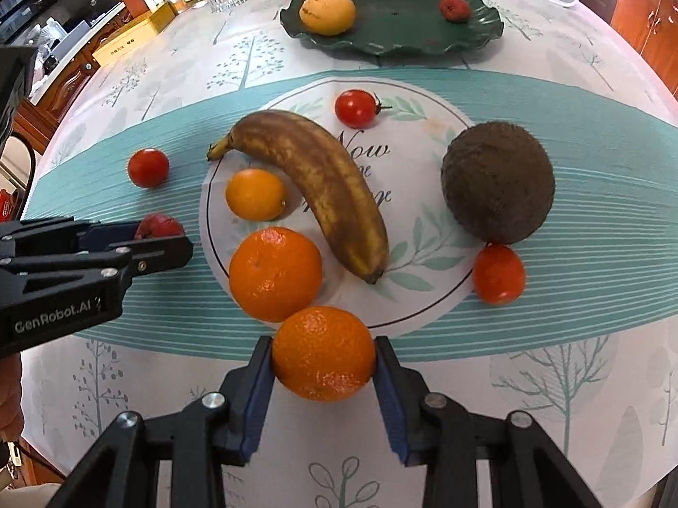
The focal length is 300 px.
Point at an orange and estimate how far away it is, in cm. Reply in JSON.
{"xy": [323, 354], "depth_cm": 9.9}
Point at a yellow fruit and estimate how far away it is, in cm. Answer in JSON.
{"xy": [328, 12], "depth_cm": 19.8}
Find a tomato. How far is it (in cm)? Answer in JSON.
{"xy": [498, 268], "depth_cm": 12.2}
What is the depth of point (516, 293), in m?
0.120
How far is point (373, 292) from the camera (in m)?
0.152
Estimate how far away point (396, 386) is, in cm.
8.6
